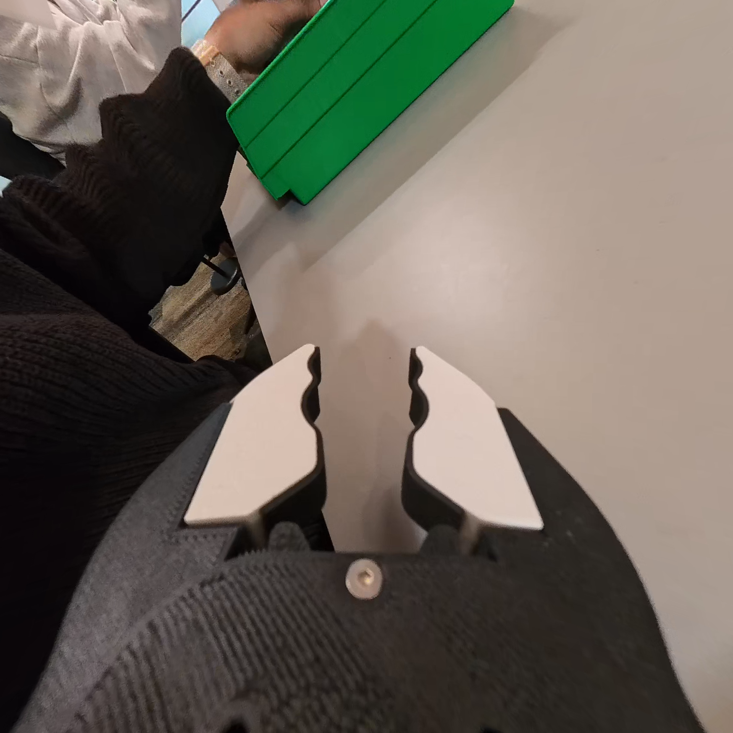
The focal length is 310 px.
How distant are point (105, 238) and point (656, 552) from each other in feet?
1.386

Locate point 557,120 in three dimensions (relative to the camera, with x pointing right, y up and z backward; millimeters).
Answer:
(133, 171, -213)

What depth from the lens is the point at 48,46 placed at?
2.096 feet

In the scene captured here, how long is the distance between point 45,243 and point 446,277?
32.1 cm

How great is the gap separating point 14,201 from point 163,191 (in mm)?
106

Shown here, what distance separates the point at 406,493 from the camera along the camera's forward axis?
0.077 m

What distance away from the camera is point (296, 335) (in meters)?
0.260

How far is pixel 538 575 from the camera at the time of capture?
0.181ft

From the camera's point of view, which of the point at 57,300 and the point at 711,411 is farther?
the point at 57,300

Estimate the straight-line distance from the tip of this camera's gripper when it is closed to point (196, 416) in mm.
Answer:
189

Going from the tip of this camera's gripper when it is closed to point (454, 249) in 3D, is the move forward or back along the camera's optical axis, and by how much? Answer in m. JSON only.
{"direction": "forward", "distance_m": 0.069}

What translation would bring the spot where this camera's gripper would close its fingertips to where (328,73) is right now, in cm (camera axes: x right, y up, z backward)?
(-3.0, 23.3, -10.6)

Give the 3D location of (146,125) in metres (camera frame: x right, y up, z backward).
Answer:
(-0.189, 0.207, -0.264)

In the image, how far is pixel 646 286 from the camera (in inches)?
5.93

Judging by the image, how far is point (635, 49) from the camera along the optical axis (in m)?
0.204

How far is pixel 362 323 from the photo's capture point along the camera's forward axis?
229 millimetres

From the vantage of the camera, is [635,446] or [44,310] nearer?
[635,446]

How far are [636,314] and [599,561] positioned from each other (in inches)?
5.50

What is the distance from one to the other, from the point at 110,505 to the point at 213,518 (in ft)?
0.604

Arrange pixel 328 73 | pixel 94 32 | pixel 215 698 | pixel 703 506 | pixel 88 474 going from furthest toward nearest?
pixel 94 32 → pixel 328 73 → pixel 88 474 → pixel 703 506 → pixel 215 698

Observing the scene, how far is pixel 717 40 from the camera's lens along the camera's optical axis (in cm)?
17.9

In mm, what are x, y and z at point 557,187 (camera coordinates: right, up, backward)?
(121, 113, -194)

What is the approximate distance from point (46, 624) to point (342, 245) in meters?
0.298

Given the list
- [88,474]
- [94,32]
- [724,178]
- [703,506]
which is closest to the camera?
[703,506]

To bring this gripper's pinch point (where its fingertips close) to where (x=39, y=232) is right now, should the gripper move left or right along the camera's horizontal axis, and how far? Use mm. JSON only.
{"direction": "left", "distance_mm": 268}

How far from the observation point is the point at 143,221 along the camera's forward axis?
0.289 meters

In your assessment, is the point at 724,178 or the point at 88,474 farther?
the point at 88,474
